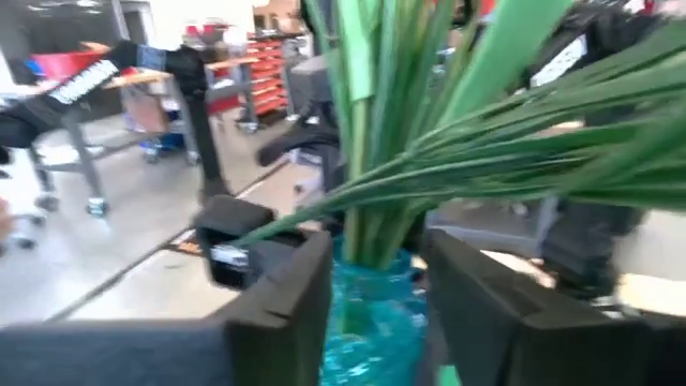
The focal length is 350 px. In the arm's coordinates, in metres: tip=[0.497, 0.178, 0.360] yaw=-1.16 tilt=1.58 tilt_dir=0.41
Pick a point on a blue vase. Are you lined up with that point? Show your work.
Blue vase: pixel (360, 323)
Going straight down, the gripper lands at: (374, 346)
Error right in the image ≈ -0.005 m
Error up in the image ≈ 0.004 m
Image right, in the arm's axes = (cos(yaw), sin(yaw)) = (cos(-1.16), sin(-1.16)) = (0.399, -0.917)
Image up, in the arm's axes = (-sin(yaw), cos(yaw)) = (0.917, 0.399)
Move = error right × image right + error up × image up = -0.005 × (0.399, -0.917) + 0.004 × (0.917, 0.399) = (0.002, 0.006) m
New position = tip + move = (0.497, 0.178) + (0.002, 0.006) = (0.499, 0.184) m
Distance to move = √(0.002² + 0.006²) = 0.006 m
Lined up (within 0.02 m)? 0.006 < 0.02, so yes
